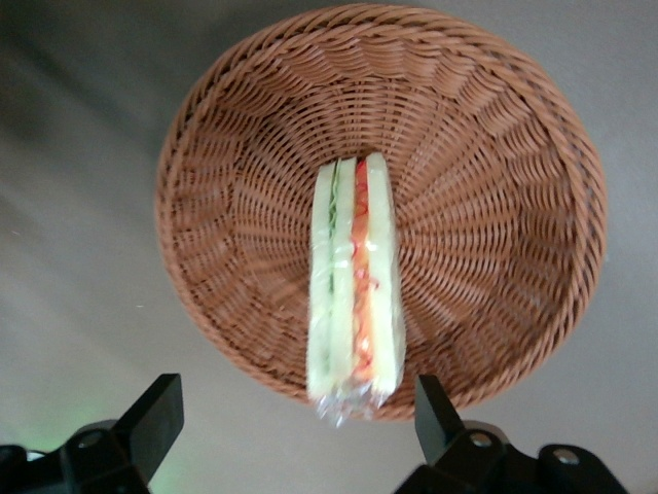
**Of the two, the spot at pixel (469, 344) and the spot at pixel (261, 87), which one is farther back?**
spot at pixel (469, 344)

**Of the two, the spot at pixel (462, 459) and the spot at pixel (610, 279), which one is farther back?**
spot at pixel (610, 279)

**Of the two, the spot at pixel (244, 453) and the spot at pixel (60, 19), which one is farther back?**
spot at pixel (244, 453)

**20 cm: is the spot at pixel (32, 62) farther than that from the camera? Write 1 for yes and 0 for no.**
1

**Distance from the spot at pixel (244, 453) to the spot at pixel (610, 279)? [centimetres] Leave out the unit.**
41.5

